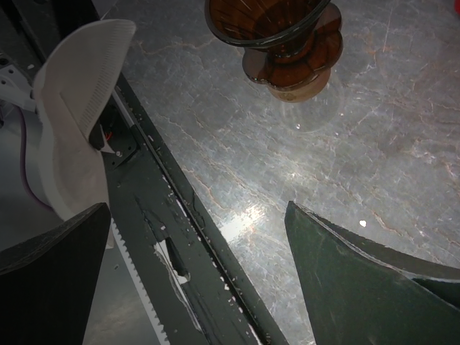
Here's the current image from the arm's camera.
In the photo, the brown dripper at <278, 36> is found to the right of the gripper.
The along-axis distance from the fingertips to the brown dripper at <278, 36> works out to 12.7cm.
